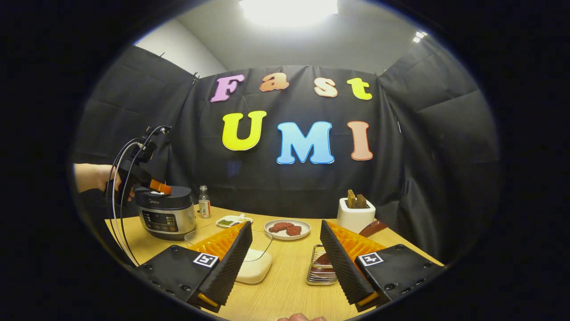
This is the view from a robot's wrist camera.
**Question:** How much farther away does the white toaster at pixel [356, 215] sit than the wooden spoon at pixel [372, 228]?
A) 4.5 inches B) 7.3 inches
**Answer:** B

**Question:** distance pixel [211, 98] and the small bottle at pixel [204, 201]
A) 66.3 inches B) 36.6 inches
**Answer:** B

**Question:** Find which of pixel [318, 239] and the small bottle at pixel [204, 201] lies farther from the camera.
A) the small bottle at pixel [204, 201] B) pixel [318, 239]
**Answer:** A

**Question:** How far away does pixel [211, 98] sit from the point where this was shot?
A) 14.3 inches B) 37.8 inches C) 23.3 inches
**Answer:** B

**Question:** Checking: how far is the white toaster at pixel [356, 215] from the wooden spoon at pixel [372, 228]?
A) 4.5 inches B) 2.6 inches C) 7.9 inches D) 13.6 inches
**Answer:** C

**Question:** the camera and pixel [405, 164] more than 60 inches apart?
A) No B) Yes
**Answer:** A

